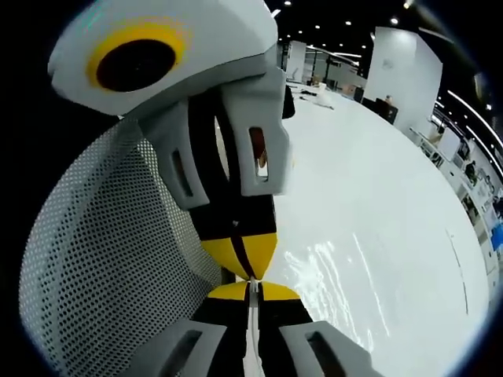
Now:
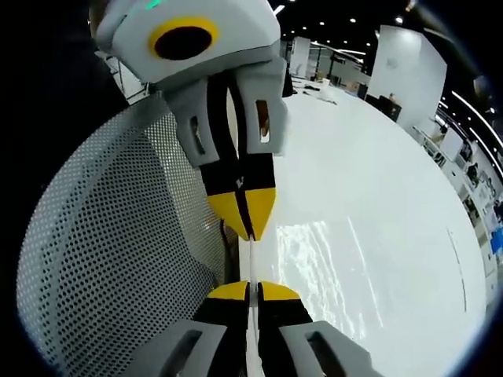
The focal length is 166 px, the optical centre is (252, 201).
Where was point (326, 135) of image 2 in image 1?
[324, 143]
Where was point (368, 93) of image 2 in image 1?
[364, 96]
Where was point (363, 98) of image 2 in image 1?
[360, 101]
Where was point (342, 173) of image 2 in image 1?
[340, 183]
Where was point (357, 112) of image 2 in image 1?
[354, 117]
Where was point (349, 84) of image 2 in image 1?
[345, 87]
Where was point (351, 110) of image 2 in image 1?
[348, 115]
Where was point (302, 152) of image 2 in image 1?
[299, 163]
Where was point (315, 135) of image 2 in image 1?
[312, 143]
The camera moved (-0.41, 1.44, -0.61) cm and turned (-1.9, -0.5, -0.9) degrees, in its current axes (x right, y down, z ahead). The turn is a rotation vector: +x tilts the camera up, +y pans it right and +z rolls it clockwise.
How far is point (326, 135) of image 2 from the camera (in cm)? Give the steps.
In image 1: (324, 143)
Lens distortion: too large to triangulate
Estimated depth ~ 39.6 cm
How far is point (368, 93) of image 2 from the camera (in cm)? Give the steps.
In image 1: (364, 96)
Lens distortion: too large to triangulate
Estimated depth ~ 186.2 cm
